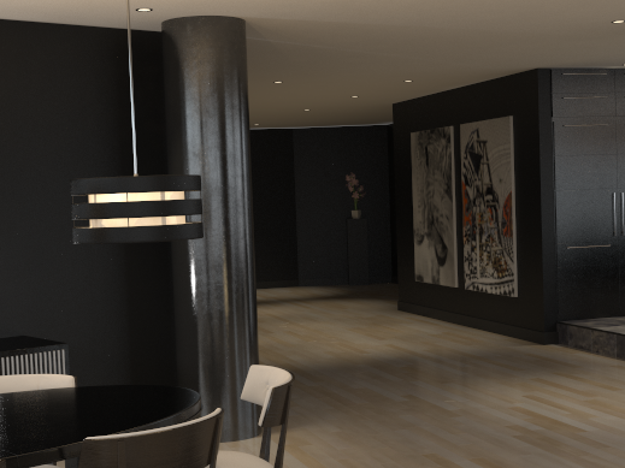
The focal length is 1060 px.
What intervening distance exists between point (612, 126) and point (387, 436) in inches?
205

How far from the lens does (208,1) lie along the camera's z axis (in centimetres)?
628

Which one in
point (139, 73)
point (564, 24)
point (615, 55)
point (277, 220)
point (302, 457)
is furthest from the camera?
point (277, 220)

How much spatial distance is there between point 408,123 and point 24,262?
771 centimetres

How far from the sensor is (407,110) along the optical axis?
13.6 meters

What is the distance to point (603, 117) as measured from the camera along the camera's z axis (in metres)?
10.7

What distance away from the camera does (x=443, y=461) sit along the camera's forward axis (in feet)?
20.3

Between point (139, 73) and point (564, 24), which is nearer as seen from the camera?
point (139, 73)

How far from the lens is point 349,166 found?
18343mm

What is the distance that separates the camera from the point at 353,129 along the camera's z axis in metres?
18.3

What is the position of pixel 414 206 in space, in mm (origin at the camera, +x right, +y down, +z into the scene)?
(1285, -346, 13403)

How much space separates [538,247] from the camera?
34.8 ft

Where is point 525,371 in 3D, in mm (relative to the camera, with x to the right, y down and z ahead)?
(1822, 1176, 9112)

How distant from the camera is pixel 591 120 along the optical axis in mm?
10665

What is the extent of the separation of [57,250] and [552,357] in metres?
4.97

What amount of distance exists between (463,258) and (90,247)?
20.3 ft

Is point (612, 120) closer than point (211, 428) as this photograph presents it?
No

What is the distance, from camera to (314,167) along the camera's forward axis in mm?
18324

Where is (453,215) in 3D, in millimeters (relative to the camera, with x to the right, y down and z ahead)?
(1631, -207, 12360)

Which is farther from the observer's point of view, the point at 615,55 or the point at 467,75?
the point at 467,75

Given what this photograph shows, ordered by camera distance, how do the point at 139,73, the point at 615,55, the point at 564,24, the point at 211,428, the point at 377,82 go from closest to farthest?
1. the point at 211,428
2. the point at 139,73
3. the point at 564,24
4. the point at 615,55
5. the point at 377,82

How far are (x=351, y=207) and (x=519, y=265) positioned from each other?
7565 mm

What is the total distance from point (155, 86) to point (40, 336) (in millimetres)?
1870
